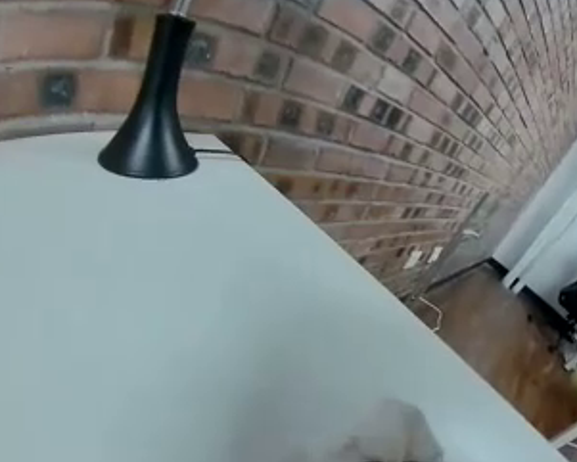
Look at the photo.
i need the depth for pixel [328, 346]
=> 16.0 centimeters
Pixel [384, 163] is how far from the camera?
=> 70.8 centimeters
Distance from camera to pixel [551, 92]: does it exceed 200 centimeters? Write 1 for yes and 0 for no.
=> 0
